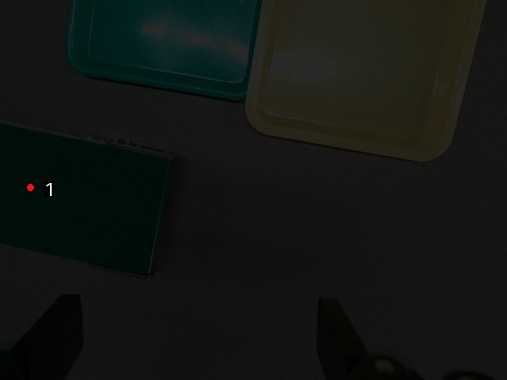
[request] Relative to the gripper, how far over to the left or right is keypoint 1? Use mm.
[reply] left: 230
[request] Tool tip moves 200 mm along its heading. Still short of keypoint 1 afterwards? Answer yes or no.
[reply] yes
